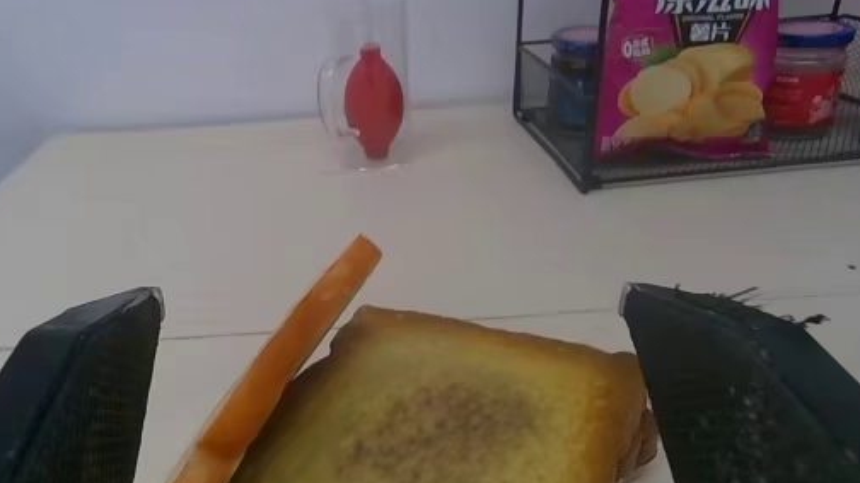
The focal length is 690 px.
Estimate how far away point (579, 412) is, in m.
0.221
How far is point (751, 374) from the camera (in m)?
0.071
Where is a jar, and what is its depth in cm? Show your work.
Pixel: (811, 57)
Edges: (795, 136), (819, 19)
Span in pixels = √((819 − 795)² + (136 − 19)²) = 119 px
Real span ≈ 9.1 cm
Depth = focal length × real span / span in pixels = 690 × 9.1 / 119 = 52.8 cm
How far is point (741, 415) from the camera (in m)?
0.073
